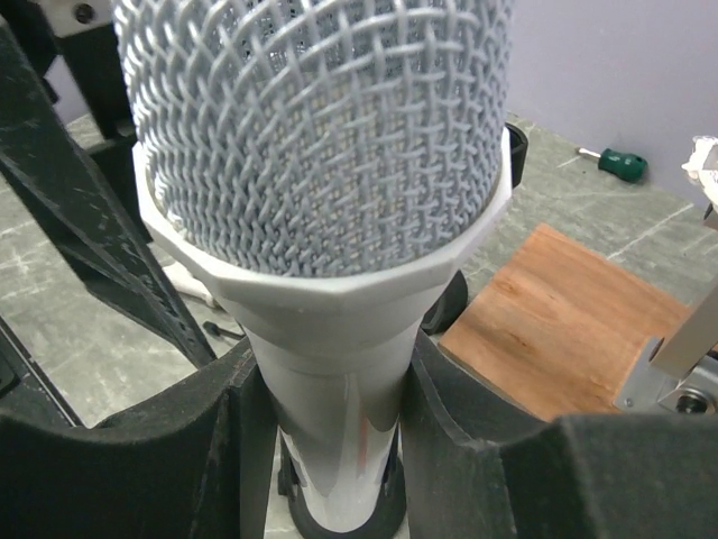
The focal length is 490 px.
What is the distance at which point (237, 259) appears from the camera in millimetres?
66

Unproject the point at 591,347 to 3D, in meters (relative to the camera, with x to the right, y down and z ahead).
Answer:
(0.247, 0.083, 0.515)

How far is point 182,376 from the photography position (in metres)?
0.513

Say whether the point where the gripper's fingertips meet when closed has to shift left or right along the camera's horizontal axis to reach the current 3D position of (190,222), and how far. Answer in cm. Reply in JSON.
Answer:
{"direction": "left", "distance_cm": 1.7}

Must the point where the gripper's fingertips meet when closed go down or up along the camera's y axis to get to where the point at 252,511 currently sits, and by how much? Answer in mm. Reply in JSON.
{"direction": "down", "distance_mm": 32}

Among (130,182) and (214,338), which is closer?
(130,182)

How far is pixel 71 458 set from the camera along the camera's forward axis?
43mm

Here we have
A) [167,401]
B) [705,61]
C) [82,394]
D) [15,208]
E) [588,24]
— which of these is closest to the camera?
[167,401]

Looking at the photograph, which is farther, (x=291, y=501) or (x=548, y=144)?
(x=548, y=144)

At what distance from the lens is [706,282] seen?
57.8 centimetres

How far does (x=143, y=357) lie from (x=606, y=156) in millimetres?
644

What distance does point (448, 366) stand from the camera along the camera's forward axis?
0.102m

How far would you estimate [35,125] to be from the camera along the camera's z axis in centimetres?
13.1

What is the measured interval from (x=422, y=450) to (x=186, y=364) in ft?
1.595

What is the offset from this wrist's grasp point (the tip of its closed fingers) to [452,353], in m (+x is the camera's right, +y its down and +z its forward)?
(0.105, 0.070, 0.367)

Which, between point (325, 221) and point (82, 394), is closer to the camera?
point (325, 221)

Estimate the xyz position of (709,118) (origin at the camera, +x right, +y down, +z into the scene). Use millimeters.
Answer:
(416, -179, 570)

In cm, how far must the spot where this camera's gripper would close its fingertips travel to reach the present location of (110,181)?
9.8

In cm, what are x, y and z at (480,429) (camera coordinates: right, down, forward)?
(1.8, 2.3, 7.0)

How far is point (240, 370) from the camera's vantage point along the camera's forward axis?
10.0cm

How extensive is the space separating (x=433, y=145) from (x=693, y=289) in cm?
64.4

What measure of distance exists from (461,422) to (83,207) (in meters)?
0.127

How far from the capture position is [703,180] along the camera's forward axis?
303 millimetres

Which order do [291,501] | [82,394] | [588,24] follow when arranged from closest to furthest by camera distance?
[291,501] < [82,394] < [588,24]

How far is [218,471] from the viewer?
0.076m

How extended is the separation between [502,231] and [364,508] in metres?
0.512
